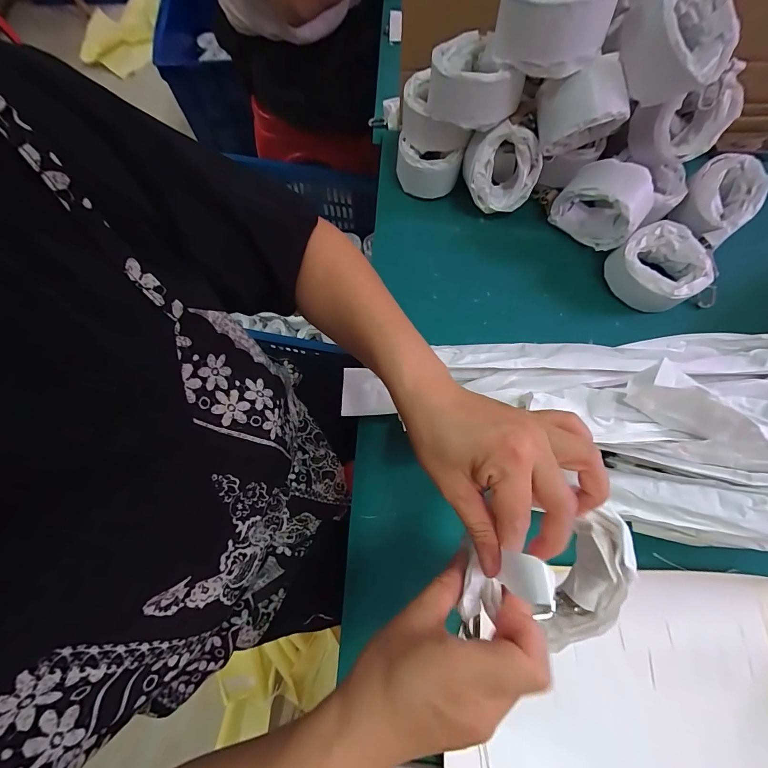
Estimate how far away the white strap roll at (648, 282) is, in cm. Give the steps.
Edges: (620, 301), (695, 238)
Physical size ≈ 11.8 cm
Size in pixels = √((695 - 620)² + (301 - 238)²) = 98 px
Focal length ≈ 360 px
Distance = focal length · physical size / size in pixels = 360 · 11.8 / 98 = 43.3 cm
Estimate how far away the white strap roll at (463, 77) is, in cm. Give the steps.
Edges: (477, 31), (477, 130)
Physical size ≈ 10.7 cm
Size in pixels = 130 - 31 = 99 px
Distance = focal length · physical size / size in pixels = 360 · 10.7 / 99 = 38.9 cm
